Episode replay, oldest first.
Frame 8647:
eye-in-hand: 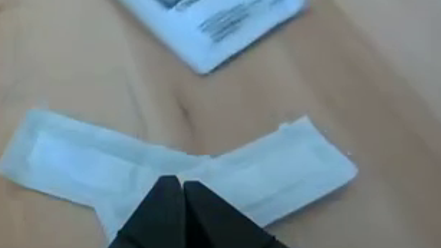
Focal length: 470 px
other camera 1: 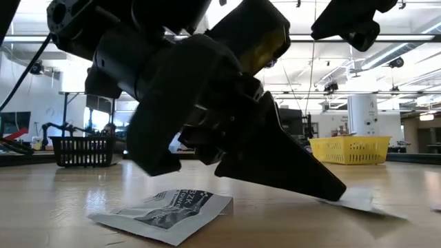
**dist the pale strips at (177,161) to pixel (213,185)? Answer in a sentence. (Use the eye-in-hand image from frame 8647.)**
The pale strips at (177,161) and pixel (213,185) sit about 0.4 inches from each other.

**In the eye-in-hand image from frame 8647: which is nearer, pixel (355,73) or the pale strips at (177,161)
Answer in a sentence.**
Looking at pixel (355,73) and the pale strips at (177,161), what sits nearer the lens is the pale strips at (177,161).

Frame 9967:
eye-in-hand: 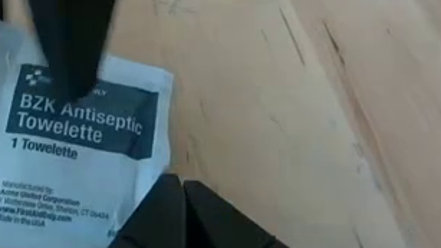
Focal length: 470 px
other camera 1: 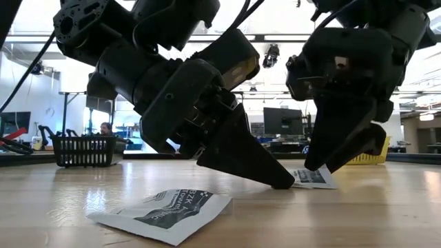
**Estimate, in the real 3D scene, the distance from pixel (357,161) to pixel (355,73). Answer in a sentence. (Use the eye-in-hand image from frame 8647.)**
Taking depth into account, pixel (357,161) and pixel (355,73) are 1.2 inches apart.

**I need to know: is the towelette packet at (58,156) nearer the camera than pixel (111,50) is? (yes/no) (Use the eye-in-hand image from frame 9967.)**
Yes

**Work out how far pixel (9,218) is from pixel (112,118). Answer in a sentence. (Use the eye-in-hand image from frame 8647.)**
The actual distance between pixel (9,218) and pixel (112,118) is close to 1.5 inches.

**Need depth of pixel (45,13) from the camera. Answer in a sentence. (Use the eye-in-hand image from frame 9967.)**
The picture puts pixel (45,13) at a depth of 3.5 inches.

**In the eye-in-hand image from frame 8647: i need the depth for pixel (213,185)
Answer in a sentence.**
From the lens, pixel (213,185) is about 4.6 inches away.

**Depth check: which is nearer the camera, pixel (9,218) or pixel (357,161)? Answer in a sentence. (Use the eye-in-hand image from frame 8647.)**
Comparing pixel (9,218) with pixel (357,161), the nearer to the camera is pixel (9,218).

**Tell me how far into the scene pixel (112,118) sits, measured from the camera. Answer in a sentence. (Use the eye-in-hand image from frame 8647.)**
Seen from the camera, pixel (112,118) lies at a depth of 5.0 inches.

